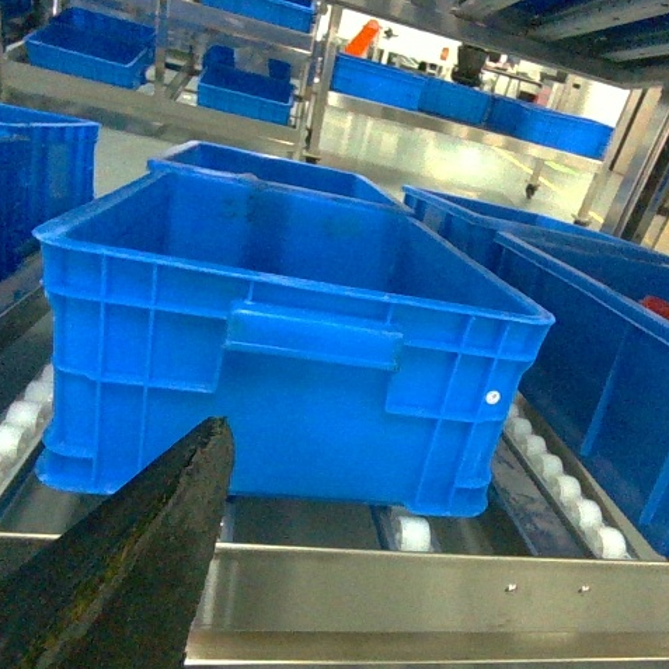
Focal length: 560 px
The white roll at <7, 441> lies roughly 40.9 cm from the fingertips.
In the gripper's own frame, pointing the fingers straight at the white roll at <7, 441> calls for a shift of 28.1 cm to the left and 19.0 cm down.
